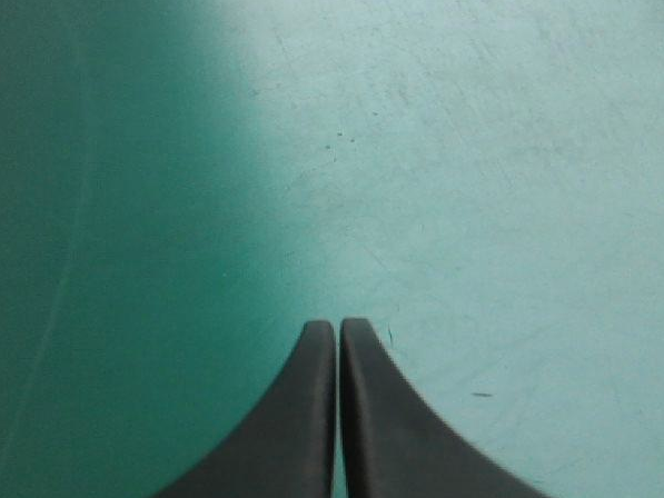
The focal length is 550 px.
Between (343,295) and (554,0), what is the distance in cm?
30.3

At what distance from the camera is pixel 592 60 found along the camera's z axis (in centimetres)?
38.2

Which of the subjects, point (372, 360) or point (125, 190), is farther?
point (125, 190)

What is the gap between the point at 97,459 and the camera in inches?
10.60

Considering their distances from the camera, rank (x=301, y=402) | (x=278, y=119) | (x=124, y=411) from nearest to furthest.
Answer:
(x=301, y=402), (x=124, y=411), (x=278, y=119)

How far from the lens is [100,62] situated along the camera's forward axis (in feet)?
1.453

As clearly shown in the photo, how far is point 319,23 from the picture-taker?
0.442 meters

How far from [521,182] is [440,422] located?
10.98 inches

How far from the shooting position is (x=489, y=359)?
0.898ft

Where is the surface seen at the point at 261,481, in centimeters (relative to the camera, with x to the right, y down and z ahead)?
(-0.8, 2.6, 6.5)

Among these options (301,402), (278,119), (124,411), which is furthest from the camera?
(278,119)

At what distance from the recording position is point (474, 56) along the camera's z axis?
1.309ft

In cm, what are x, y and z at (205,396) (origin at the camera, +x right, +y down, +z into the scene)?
(-6.3, 7.3, 28.0)

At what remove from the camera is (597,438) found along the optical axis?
24.9 centimetres

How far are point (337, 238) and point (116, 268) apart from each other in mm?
132

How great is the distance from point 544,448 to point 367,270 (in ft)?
0.396

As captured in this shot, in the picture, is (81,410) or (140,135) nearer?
(81,410)

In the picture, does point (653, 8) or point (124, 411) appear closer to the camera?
point (124, 411)

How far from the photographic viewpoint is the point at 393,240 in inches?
12.52

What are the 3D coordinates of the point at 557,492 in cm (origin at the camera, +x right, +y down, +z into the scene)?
(9.5, 10.2, 24.0)

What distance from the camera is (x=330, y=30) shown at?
43.6 cm

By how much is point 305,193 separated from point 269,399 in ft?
0.869
